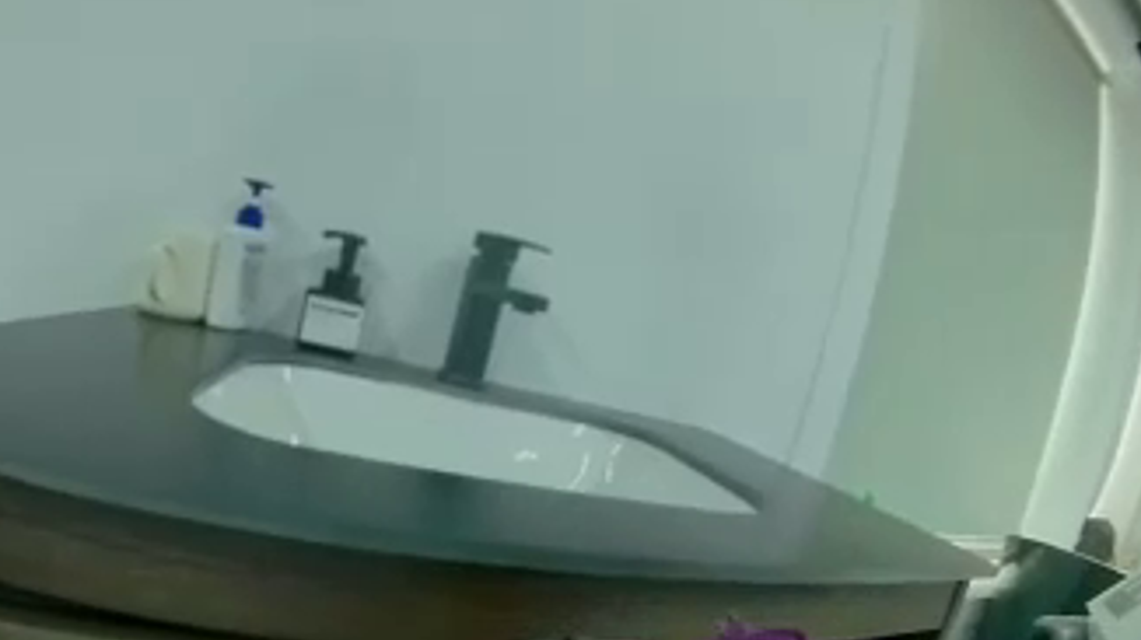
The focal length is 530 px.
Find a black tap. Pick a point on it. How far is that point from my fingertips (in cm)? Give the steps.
Where the fingertips would meet: at (579, 621), depth: about 11.0 cm
Black tap: at (495, 306), depth: about 61.7 cm
Forward = object depth - fingertip depth = 61.7 - 11.0 = 50.7 cm
Right of the fingertips: about -6.4 cm
Down from the fingertips: about -13.9 cm
Total distance = sqrt(forward^2 + right^2 + down^2) = sqrt(50.7^2 + (-6.4)^2 + (-13.9)^2) = 53.0 cm
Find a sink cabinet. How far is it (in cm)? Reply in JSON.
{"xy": [145, 620], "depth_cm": 19.1}
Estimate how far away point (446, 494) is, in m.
0.27
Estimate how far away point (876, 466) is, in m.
1.19
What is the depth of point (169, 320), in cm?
52.6
